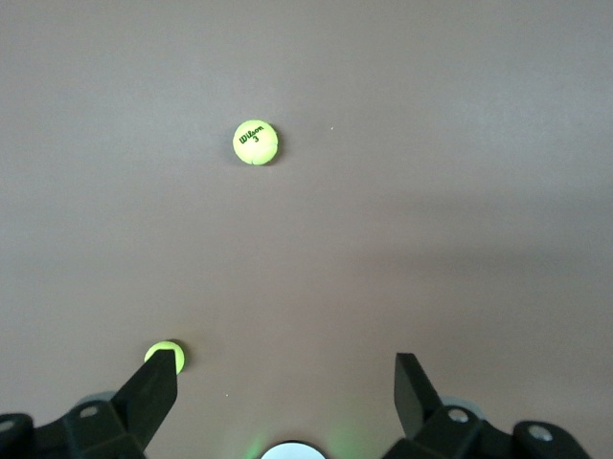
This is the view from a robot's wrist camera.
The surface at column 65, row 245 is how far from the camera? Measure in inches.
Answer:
26.2 inches.
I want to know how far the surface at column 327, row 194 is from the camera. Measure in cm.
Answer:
63.0 centimeters.
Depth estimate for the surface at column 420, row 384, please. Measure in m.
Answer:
0.124 meters.
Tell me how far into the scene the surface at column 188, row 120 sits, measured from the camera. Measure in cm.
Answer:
61.4 centimeters.
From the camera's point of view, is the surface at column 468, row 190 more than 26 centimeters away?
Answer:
Yes.
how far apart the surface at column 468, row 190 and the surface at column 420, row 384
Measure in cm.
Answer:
56.0 centimeters.
